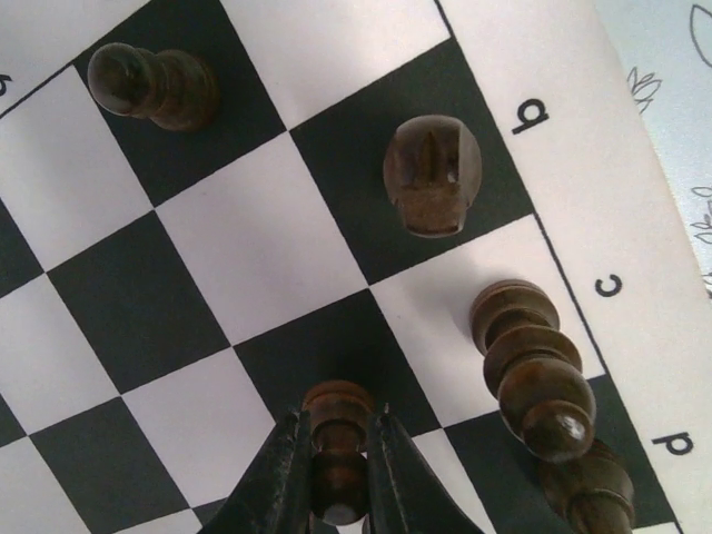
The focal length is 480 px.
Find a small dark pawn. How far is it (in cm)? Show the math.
Location: (587, 483)
Edges: (554, 511), (630, 479)
Span in the image = √((630 − 554)² + (511 − 479)²) = 82 px
Real span ≈ 1.6 cm
Distance from the camera = focal length × real span / span in the image = 480 × 1.6 / 82 = 9.4 cm
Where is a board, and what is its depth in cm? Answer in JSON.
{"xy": [125, 275], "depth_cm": 11.7}
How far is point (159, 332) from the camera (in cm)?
11.9
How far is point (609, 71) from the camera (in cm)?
8.5
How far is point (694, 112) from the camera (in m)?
0.085
